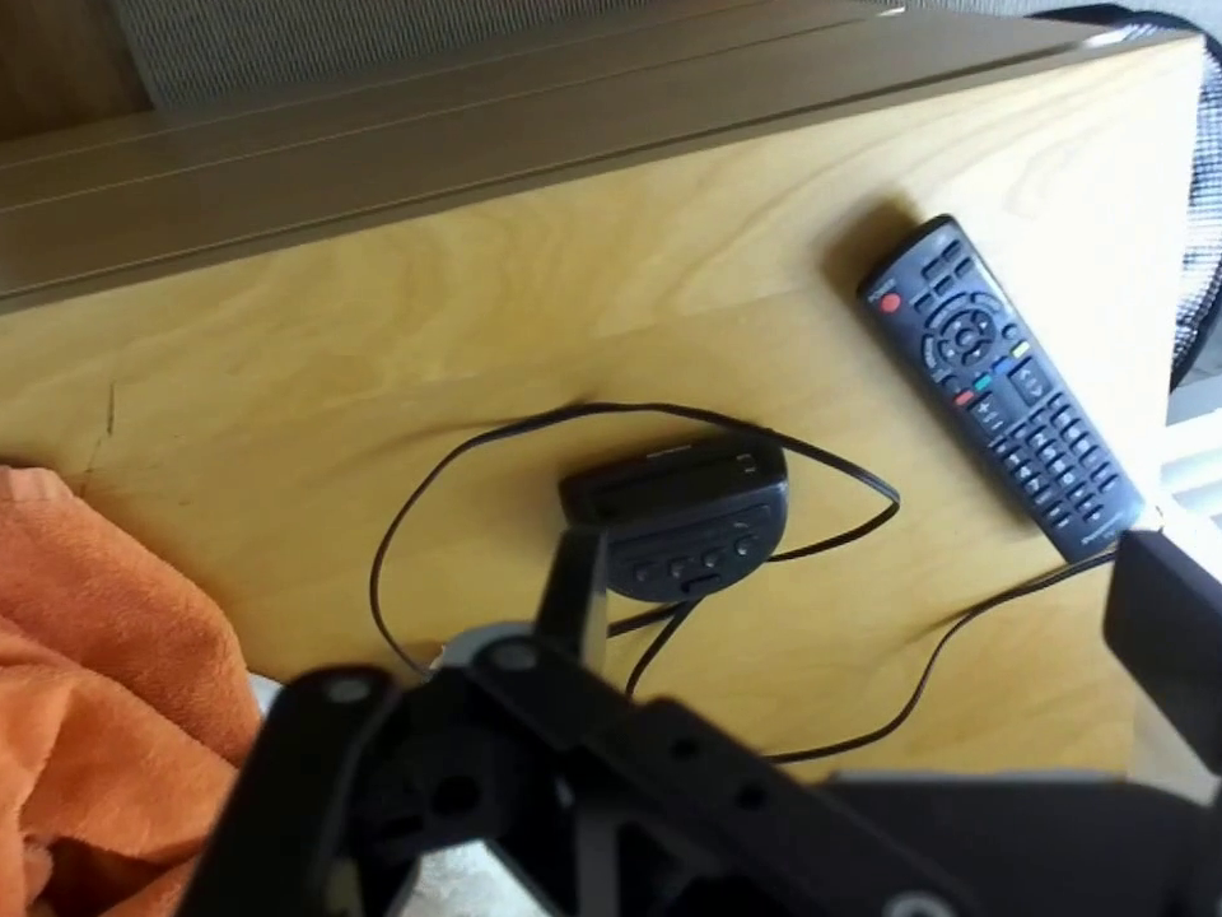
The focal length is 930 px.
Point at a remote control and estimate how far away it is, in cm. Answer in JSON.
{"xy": [1003, 391], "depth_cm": 42.0}
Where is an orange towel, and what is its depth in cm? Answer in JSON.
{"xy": [45, 660], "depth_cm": 35.7}
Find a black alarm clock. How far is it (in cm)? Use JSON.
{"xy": [679, 498], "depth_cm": 40.0}
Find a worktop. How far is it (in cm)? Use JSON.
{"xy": [274, 339], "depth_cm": 35.9}
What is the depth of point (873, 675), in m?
0.520
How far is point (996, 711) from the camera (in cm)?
56.2
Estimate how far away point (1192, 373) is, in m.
1.042
